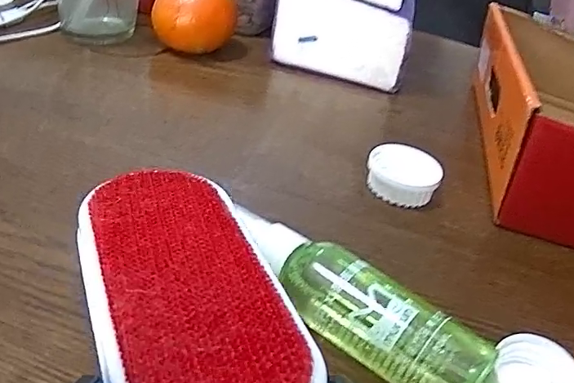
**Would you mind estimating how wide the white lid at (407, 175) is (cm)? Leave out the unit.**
4.0

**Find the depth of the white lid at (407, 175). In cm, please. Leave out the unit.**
31.3

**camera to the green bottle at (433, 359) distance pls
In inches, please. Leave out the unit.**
7.8

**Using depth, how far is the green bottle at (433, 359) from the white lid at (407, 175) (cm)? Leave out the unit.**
14.0

